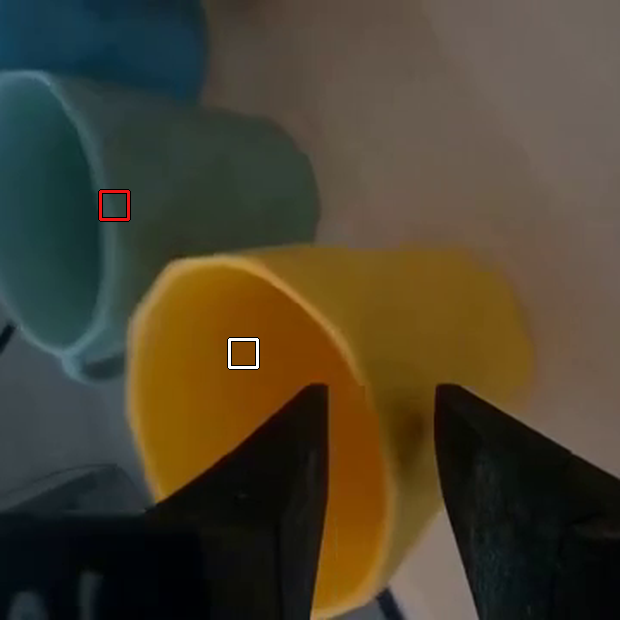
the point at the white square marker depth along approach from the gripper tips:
5.3 cm
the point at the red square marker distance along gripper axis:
5.1 cm
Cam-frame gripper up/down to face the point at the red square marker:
up
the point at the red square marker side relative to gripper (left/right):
left
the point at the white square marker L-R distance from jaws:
left by 3.9 cm
